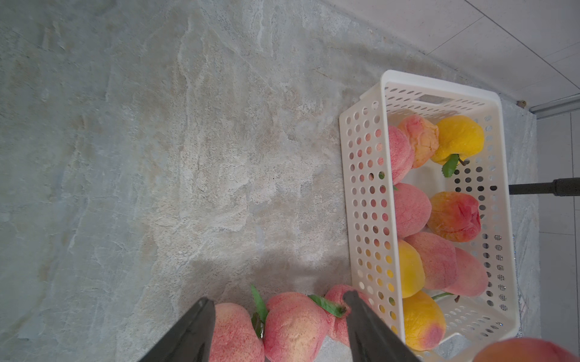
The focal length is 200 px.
If I'm looking through this camera, how far away is the spot at (251, 135)?
Answer:
Somewhere near 0.239 m.
Could you check if the spot at (127, 59) is closer to the camera than 0.08 m? (Y/N)
Answer:
N
Compute the depth of the spot at (50, 312) in camera coordinates.
Answer:
The camera is 0.166 m from the spot at (50, 312).
The spot at (464, 318) or the spot at (179, 107), farther from camera?
Answer:
The spot at (464, 318) is the farther one.
Now find how far the spot at (251, 135) is from the spot at (127, 59).
Answer:
Approximately 0.134 m.
When you look at this picture and think about how far things are from the camera, which would you say is nearer, the spot at (505, 279) or the spot at (423, 221)?
Answer:
Looks like the spot at (423, 221).
Work out how far the spot at (50, 312) is from the spot at (464, 318).
Answer:
The distance is about 0.515 m.
